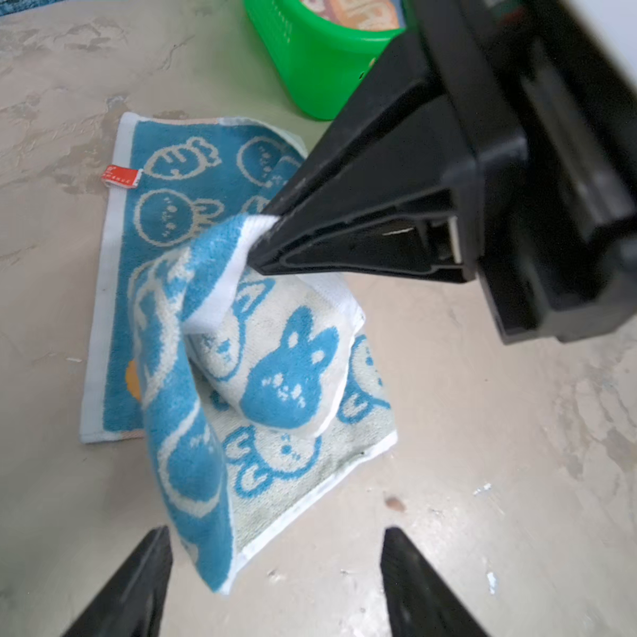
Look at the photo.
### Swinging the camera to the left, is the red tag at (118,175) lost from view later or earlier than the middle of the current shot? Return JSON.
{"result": "later"}

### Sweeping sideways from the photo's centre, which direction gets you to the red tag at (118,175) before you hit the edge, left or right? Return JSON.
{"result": "left"}

